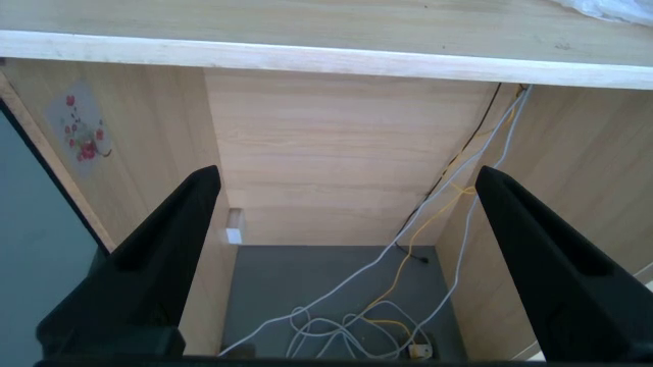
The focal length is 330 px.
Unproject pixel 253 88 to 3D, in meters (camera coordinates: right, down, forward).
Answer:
(-0.170, -0.236, 0.782)

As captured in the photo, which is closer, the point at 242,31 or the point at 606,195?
the point at 242,31

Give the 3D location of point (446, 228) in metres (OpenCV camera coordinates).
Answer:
(0.403, 0.126, 1.181)

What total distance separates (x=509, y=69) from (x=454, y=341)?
104.5 cm

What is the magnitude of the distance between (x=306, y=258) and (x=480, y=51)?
104.0 cm

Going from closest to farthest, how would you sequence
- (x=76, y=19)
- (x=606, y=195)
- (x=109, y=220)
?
(x=76, y=19), (x=109, y=220), (x=606, y=195)

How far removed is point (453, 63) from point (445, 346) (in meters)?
1.05

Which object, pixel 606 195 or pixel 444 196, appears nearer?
pixel 606 195

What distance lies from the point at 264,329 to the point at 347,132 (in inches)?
25.23

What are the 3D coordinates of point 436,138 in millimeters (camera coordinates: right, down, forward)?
(288, -144, 920)

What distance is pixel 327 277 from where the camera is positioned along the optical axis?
1165 mm

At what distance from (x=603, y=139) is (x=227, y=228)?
0.92 meters

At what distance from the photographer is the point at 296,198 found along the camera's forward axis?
1060 mm

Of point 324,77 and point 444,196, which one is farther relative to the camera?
point 444,196

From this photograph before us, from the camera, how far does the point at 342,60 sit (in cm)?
21.9

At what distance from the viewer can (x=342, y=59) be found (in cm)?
21.9

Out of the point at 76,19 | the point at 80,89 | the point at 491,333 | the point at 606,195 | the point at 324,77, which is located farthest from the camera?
the point at 491,333

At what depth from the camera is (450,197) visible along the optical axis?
1.08 meters

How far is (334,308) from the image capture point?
1103mm

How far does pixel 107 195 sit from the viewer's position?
38.4cm

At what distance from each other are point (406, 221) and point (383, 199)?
0.15 m

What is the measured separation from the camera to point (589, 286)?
3.20 inches

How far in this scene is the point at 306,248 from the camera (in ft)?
4.03
